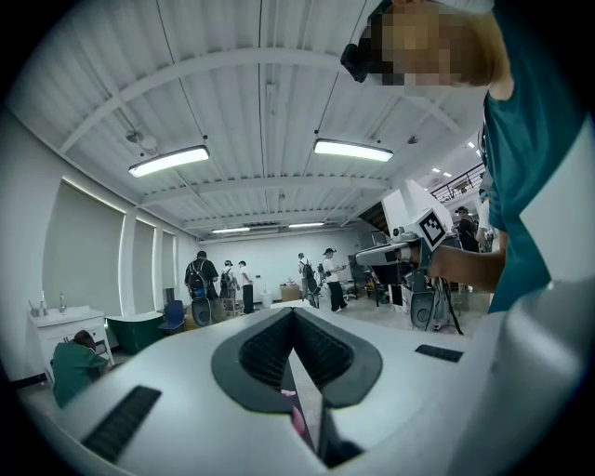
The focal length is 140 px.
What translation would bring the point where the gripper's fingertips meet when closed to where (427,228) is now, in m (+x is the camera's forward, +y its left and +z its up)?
(0.087, -0.225, 0.071)

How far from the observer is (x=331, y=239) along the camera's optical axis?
17.098 feet

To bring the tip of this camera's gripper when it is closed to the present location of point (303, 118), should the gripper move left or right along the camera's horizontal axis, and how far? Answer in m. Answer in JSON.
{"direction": "right", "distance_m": 0.075}

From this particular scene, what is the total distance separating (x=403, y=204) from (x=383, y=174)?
3.065ft

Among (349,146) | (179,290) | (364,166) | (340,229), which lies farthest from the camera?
(340,229)

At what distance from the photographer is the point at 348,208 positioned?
4.609 meters

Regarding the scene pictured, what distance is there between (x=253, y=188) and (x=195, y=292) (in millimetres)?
2070

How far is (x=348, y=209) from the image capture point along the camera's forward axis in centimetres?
461.3

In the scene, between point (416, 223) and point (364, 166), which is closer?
point (416, 223)

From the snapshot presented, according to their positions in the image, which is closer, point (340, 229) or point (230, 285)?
point (230, 285)

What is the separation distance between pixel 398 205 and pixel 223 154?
3.981m

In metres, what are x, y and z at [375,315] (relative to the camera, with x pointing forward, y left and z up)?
(2.676, -1.759, -1.748)

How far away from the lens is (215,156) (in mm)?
1763

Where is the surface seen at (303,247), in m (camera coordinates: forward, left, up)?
(5.026, -0.244, -0.354)

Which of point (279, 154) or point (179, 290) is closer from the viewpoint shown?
point (279, 154)

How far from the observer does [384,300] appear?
3.072 m

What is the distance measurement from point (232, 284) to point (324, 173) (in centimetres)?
388.2

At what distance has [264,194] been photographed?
124.47 inches

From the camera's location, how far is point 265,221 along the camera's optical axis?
4580mm

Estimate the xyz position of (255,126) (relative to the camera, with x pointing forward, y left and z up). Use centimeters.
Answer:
(143.0, 51.3, 137.6)

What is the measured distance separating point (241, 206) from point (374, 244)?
413.7 cm

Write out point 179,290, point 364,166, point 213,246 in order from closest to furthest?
point 364,166 → point 179,290 → point 213,246

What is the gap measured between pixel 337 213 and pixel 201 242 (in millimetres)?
4916

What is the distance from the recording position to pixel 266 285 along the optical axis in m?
4.729

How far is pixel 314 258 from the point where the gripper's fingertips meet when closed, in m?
5.039

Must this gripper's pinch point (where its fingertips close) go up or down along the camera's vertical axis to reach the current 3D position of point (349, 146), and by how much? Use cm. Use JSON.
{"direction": "up", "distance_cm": 121.0}

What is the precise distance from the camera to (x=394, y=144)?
185.9cm
